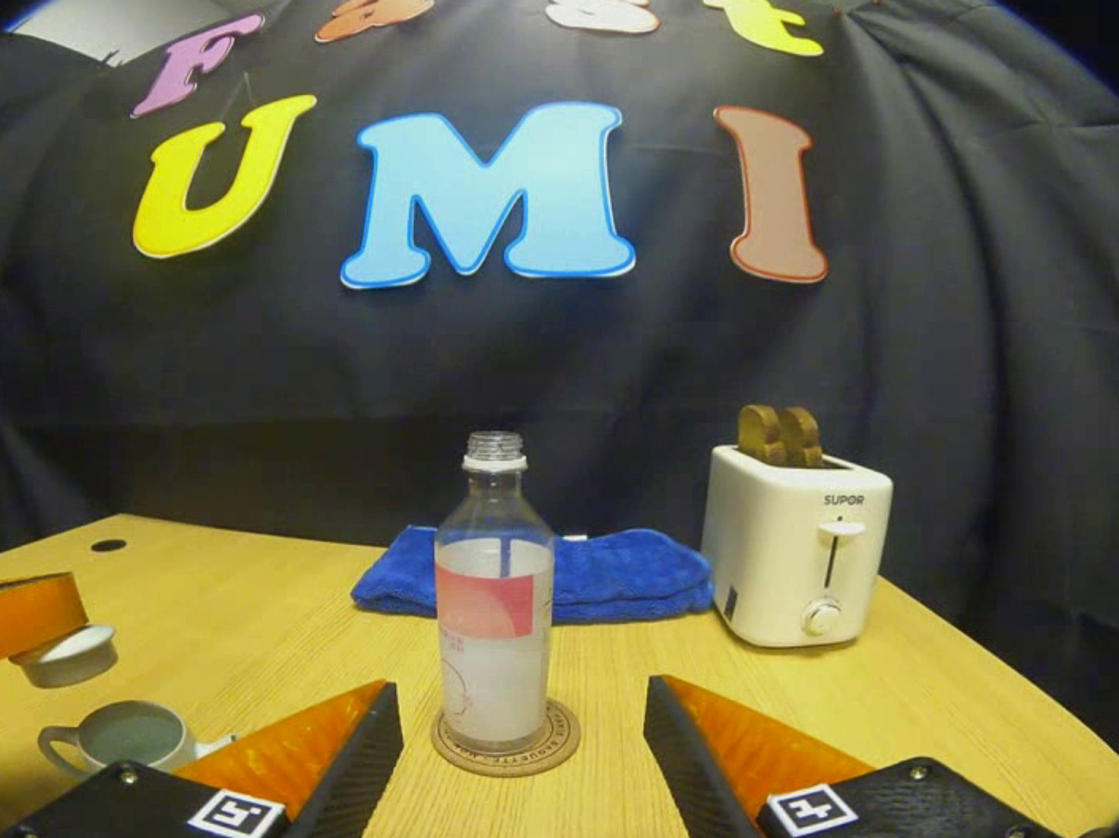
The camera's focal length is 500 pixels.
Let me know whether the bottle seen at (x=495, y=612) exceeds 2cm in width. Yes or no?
Yes
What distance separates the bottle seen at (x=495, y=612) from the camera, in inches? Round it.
8in
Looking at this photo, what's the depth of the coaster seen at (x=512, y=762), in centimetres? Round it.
23cm
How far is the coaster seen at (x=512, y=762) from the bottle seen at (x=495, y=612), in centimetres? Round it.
11cm
